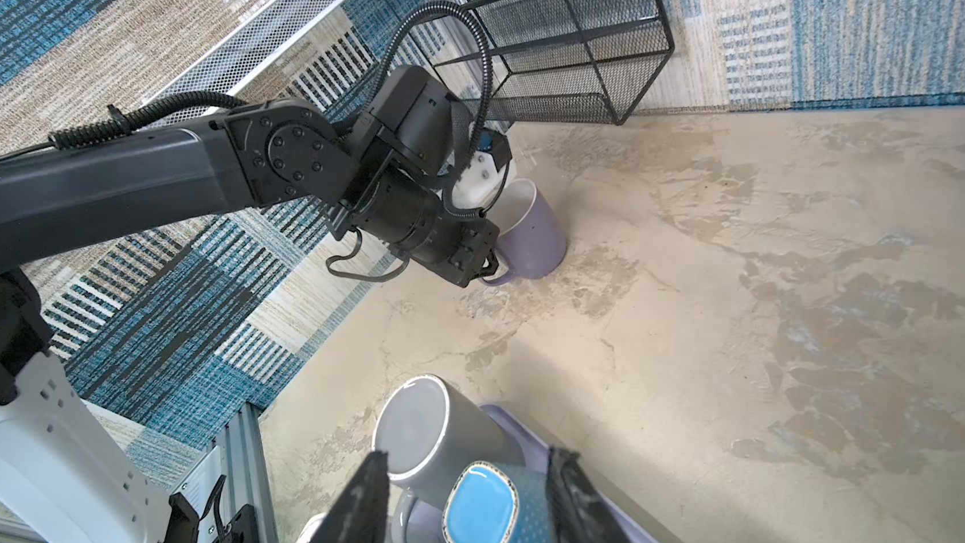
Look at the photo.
**Treating the image as a 2D array with row 0 at the bottom, is the lilac mug at 532,232 in a lower-numbered row than the blue mug at 484,516?
1. yes
2. no**
2

**In the camera image, does the lilac mug at 532,232 fail to be on the gripper's right?
1. yes
2. no**
2

**Which of the grey mug at 429,433 or the lilac mug at 532,232 would a ball rolled straight from the camera at constant speed take longer to hit, if aimed at each in turn?
1. the grey mug
2. the lilac mug**
2

**Sorting the grey mug at 429,433 and the blue mug at 484,516 by pixel row counted from the top, largest first, which ends up first in the list: the blue mug at 484,516 or the grey mug at 429,433?
1. the blue mug
2. the grey mug**
1

